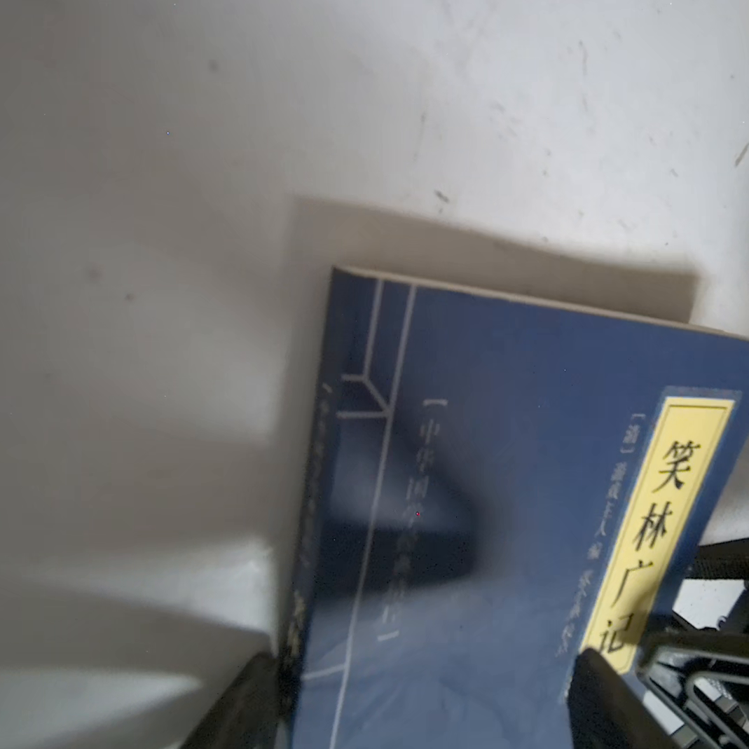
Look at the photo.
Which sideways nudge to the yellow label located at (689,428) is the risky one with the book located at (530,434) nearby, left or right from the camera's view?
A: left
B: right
A
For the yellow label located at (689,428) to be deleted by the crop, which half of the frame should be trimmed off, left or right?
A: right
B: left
A
